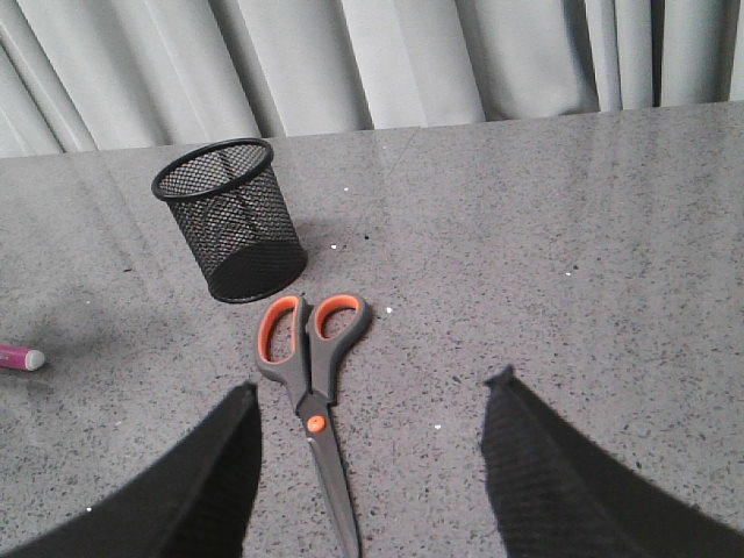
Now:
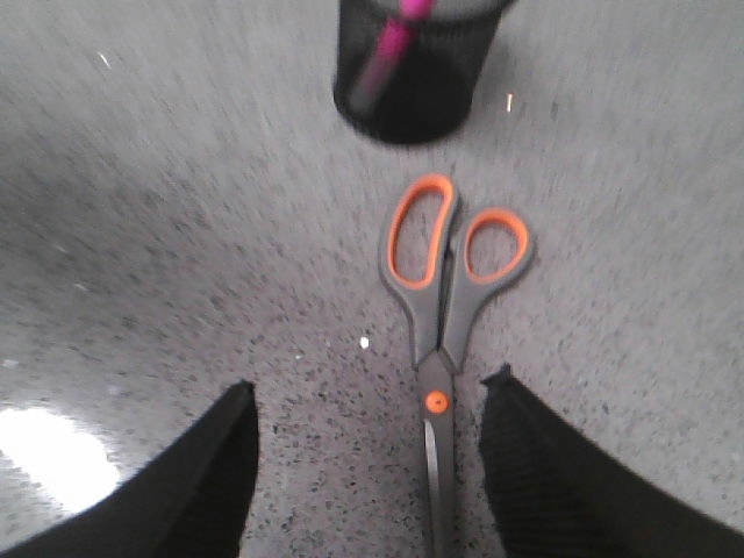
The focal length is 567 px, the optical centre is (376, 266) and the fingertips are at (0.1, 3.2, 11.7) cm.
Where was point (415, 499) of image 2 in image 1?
[318, 500]
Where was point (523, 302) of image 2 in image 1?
[373, 344]
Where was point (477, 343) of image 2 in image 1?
[345, 381]
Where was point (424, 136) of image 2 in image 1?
[279, 286]
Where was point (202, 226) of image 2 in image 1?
[124, 400]
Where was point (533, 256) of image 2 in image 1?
[370, 314]
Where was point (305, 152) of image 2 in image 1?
[195, 330]
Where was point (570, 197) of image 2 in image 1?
[390, 275]
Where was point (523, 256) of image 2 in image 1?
[358, 312]
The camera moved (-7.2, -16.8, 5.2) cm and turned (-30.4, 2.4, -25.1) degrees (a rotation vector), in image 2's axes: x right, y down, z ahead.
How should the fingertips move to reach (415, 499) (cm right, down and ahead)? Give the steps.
Same point in image 1: (318, 500)
Lens distortion: small
Corrected for the turn = (318, 500) rotated by (30.4, -2.4, 25.1) degrees = (273, 147)
Disparity in y = 147 - 499 = -352 px
Pixels from centre = 147 - 266 = -119 px
Depth = (focal length * move down - pixels from centre * move ahead) / disparity = (567 * (-16.8) - (-119) * 5.2) / (-352) = (-9525.6 - (-618.8)) / (-352) = -8906.8 / (-352) = 25.3 cm
Right of the camera = (x - centre x) * depth / focal length = (415 - 376) * 25.3 / 567 = 1.7 cm
Down from the camera = (y - centre y) * depth / focal length = (499 - 266) * 25.3 / 567 = 10.4 cm
Offset = (right, down, depth) - fingertips = (1.7, 10.4, 25.3) - (0.1, 3.2, 11.7) = (1.6, 7.2, 13.6) cm
Between the fingers? no
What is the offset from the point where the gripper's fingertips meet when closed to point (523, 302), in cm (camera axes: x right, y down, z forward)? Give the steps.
Same point in image 1: (373, 344)
Lens distortion: small
Corrected for the turn = (373, 344) rotated by (30.4, -2.4, 25.1) degrees = (383, 25)
Disparity in y = 25 - 302 = -277 px
Pixels from centre = 25 - 266 = -241 px
Depth = (focal length * move down - pixels from centre * move ahead) / disparity = (567 * (-16.8) - (-241) * 5.2) / (-277) = (-9525.6 - (-1253.2)) / (-277) = -8272.4 / (-277) = 29.9 cm
Right of the camera = (x - centre x) * depth / focal length = (523 - 376) * 29.9 / 567 = 7.8 cm
Down from the camera = (y - centre y) * depth / focal length = (302 - 266) * 29.9 / 567 = 1.9 cm
Offset = (right, down, depth) - fingertips = (7.8, 1.9, 29.9) - (0.1, 3.2, 11.7) = (7.7, -1.3, 18.2) cm
Between the fingers? no
